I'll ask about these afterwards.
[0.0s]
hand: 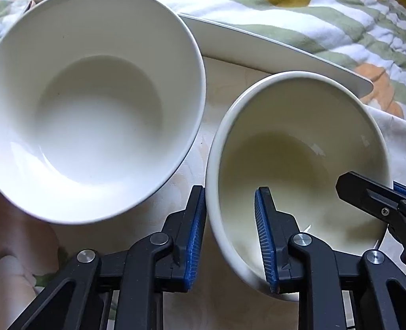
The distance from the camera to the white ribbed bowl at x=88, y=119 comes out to 5 inches.
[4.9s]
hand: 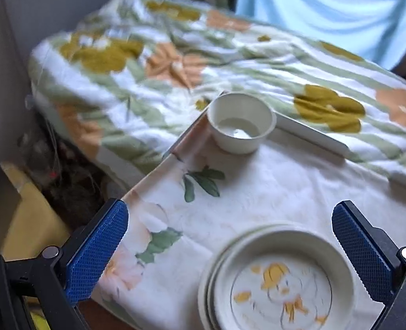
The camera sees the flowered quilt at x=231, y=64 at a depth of 34 inches.
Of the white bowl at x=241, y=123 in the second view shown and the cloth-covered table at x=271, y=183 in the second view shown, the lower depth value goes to the cloth-covered table.
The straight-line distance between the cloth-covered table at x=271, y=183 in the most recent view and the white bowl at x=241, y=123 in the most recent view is 5 inches.
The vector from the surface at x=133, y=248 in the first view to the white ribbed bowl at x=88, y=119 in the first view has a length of 3 inches.
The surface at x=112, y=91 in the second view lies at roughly 27 inches from the camera.
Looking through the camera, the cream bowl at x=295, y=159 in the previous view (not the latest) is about 6 inches away.
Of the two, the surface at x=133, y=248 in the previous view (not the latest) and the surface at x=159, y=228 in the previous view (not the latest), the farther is the surface at x=159, y=228 in the previous view (not the latest).
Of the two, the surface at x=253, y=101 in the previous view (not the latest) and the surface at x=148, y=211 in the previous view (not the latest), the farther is the surface at x=148, y=211 in the previous view (not the latest).
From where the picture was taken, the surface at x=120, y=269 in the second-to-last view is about 3 inches away.
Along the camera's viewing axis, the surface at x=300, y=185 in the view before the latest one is 6 inches out.
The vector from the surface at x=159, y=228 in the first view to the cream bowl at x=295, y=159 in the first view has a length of 4 inches.
